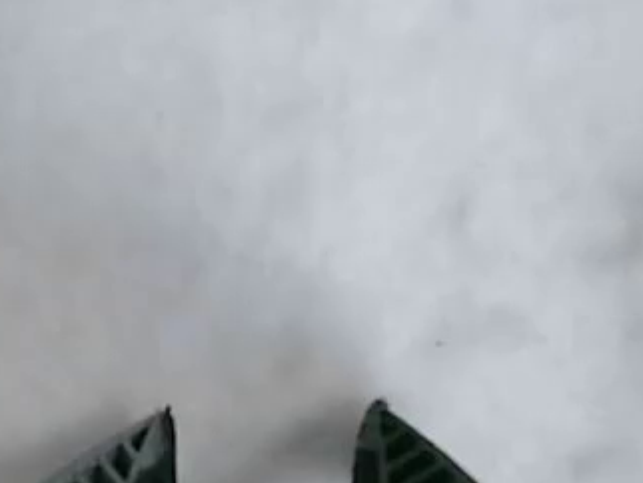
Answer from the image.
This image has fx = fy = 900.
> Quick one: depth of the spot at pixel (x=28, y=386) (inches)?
5.1 inches
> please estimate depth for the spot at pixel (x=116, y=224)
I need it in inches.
5.1 inches
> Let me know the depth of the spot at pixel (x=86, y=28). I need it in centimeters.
12.8 centimeters
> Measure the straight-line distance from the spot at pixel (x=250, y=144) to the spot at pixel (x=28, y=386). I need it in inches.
1.9 inches
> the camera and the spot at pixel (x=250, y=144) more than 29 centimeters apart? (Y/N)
N
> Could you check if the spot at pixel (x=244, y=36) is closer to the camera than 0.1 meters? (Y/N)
N
